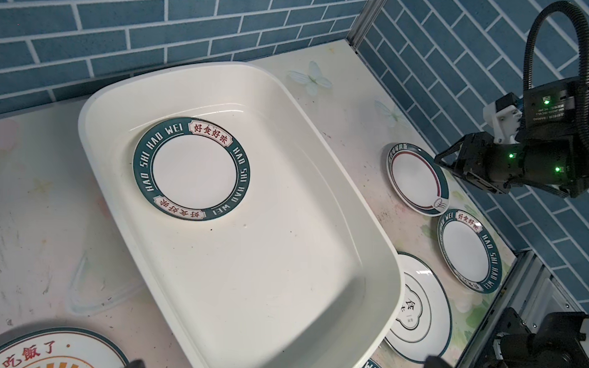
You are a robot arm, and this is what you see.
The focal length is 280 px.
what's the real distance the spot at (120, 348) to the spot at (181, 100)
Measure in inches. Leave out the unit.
13.7
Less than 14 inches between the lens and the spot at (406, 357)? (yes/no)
no
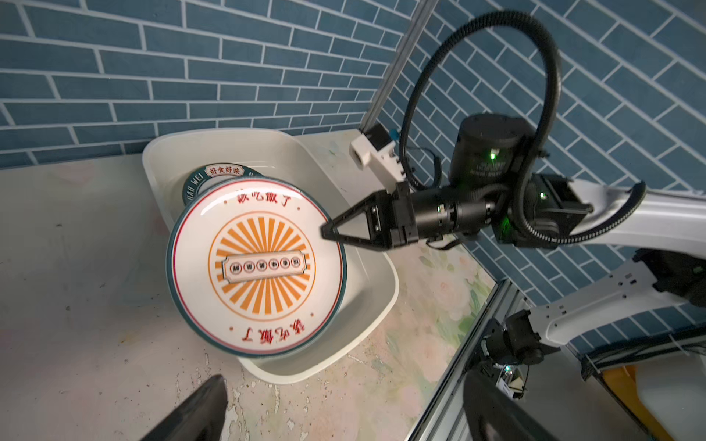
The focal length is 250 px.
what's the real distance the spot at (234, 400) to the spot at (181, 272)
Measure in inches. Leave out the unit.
9.3
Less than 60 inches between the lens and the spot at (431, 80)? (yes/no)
yes
